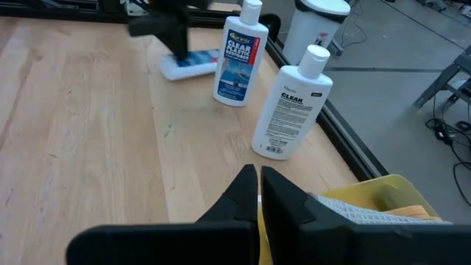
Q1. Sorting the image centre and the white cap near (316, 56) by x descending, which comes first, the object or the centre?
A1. the object

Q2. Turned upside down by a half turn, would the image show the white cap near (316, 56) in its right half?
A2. no

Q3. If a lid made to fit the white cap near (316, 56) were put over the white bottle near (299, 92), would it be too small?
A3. yes

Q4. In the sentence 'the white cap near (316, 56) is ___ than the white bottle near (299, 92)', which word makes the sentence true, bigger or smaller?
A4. smaller

